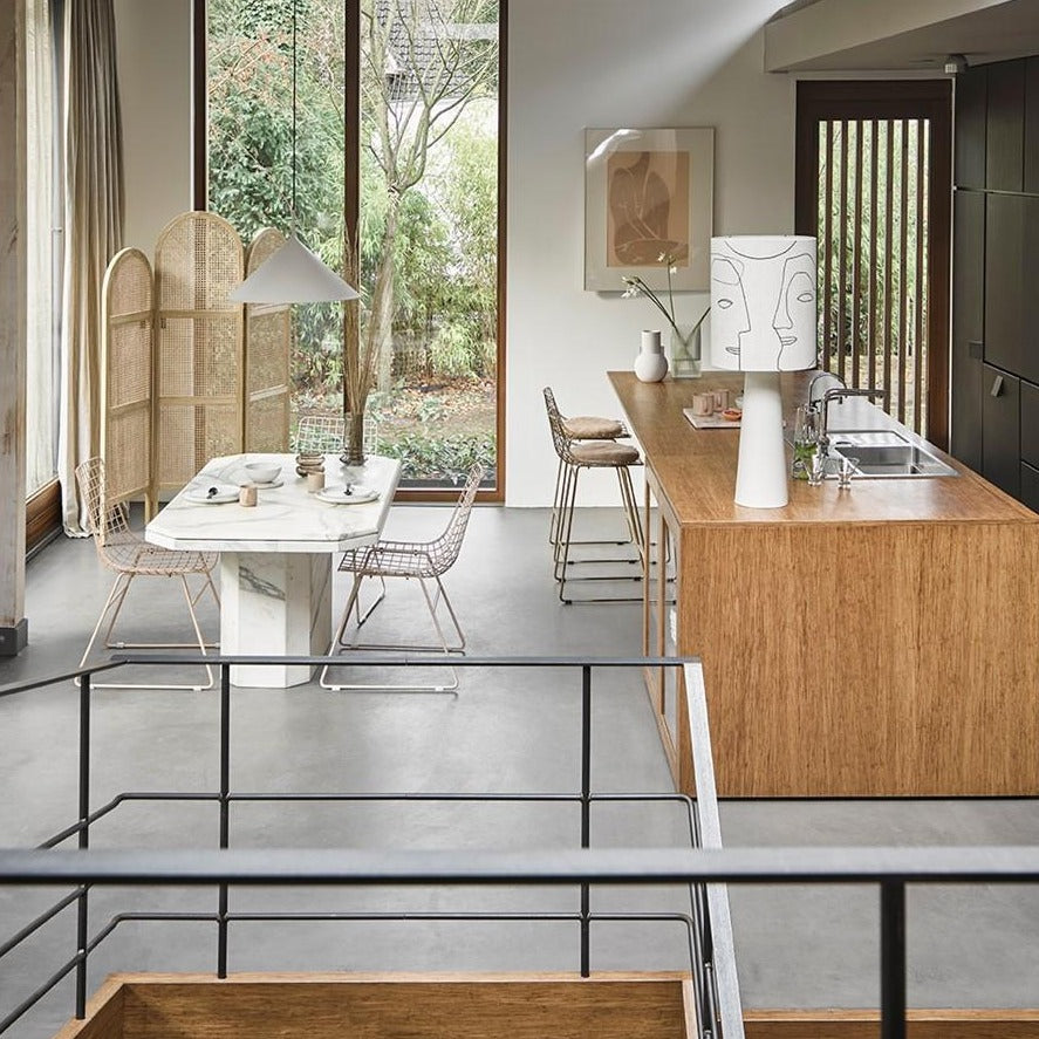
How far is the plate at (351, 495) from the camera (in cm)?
683.2
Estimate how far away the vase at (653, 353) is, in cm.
858.6
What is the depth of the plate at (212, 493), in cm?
682.4
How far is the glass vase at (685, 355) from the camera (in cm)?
878.1
